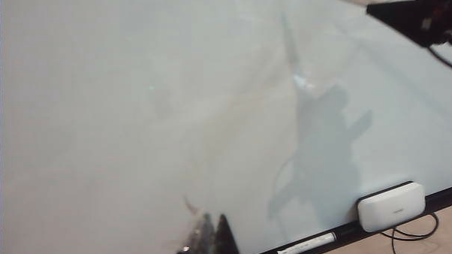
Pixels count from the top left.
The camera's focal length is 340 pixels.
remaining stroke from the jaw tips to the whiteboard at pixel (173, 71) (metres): 0.38
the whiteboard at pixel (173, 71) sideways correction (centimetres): left 10
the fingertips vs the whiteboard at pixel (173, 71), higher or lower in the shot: lower
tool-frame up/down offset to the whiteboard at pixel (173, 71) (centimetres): down 13
